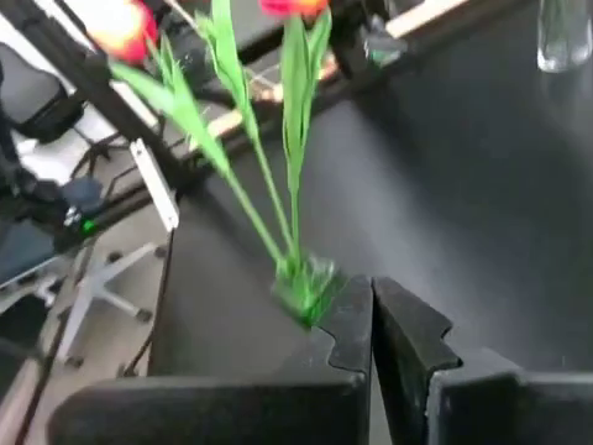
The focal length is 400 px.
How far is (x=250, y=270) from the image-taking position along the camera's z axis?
1.629ft

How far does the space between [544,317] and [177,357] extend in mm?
373

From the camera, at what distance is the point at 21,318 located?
2117mm

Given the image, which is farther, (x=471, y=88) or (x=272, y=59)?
(x=272, y=59)

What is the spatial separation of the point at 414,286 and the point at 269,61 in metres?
0.771

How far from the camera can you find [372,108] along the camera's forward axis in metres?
0.599

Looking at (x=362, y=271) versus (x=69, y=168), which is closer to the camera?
(x=362, y=271)

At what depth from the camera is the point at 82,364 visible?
1.985 metres

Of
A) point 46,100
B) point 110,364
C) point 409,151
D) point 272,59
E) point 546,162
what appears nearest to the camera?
point 546,162

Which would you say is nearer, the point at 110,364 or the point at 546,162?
the point at 546,162

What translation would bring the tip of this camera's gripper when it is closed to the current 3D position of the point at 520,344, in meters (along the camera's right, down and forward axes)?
(0.148, 0.074, 0.179)

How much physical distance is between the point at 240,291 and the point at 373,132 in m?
0.281

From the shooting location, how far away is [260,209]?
0.568m

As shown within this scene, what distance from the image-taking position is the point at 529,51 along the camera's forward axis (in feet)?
1.652

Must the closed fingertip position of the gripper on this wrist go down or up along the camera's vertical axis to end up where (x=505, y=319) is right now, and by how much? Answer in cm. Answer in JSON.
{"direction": "down", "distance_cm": 6.0}

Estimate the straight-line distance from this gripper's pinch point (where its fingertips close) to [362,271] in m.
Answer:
0.305

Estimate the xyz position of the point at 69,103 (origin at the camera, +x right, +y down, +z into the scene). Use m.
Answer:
(-1.738, -0.922, 3.259)

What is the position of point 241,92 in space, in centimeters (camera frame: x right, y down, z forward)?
(-3.8, -9.2, 28.7)

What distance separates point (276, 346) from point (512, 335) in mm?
219

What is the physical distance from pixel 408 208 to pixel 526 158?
13.3 cm

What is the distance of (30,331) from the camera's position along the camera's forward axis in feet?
7.072

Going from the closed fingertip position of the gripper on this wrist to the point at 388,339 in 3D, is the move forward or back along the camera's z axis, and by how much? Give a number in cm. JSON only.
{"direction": "back", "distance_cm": 2.8}

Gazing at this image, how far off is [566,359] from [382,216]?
22.7cm

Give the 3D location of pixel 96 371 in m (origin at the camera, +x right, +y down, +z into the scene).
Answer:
(-0.893, 0.672, 1.893)

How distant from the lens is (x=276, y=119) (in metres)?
0.679

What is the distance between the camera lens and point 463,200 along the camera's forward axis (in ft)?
1.310

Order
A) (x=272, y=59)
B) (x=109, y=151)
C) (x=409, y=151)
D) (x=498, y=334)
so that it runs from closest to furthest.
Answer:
(x=498, y=334)
(x=409, y=151)
(x=272, y=59)
(x=109, y=151)
